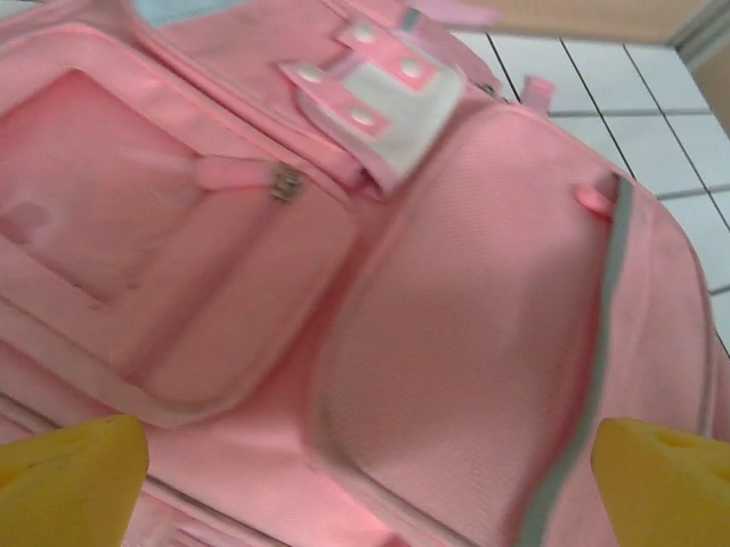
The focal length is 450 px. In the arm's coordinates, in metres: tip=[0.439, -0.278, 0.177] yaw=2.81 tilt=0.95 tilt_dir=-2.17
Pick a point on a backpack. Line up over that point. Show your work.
Backpack: pixel (456, 342)
Spot straight below the gripper: (301, 457)
Error right in the image ≈ 0.057 m
Error up in the image ≈ 0.043 m
Image right, in the arm's axes = (cos(yaw), sin(yaw)) = (cos(2.81), sin(2.81)) = (-0.946, 0.326)
Image up, in the arm's axes = (-sin(yaw), cos(yaw)) = (-0.326, -0.946)
Move = error right · image right + error up · image up = 0.057 · (-0.946, 0.326) + 0.043 · (-0.326, -0.946) = (-0.068, -0.022) m
Target = tip + move = (0.439, -0.278) + (-0.068, -0.022) = (0.371, -0.300) m
Distance to move = √((-0.068)² + (-0.022)²) = 0.071 m
Lined up already (within 0.02 m)? 0.071 ≥ 0.02, so no
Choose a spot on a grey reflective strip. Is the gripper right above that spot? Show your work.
Grey reflective strip: pixel (605, 308)
Spot straight below the gripper: (301, 457)
Error right in the image ≈ 0.127 m
Error up in the image ≈ 0.063 m
Image right, in the arm's axes = (cos(yaw), sin(yaw)) = (cos(2.81), sin(2.81)) = (-0.946, 0.326)
Image up, in the arm's axes = (-sin(yaw), cos(yaw)) = (-0.326, -0.946)
Move = error right · image right + error up · image up = 0.127 · (-0.946, 0.326) + 0.063 · (-0.326, -0.946) = (-0.141, -0.018) m
Target = tip + move = (0.439, -0.278) + (-0.141, -0.018) = (0.298, -0.296) m
Distance to move = √((-0.141)² + (-0.018)²) = 0.142 m
Lined up (within 0.02 m)? 0.142 ≥ 0.02, so no
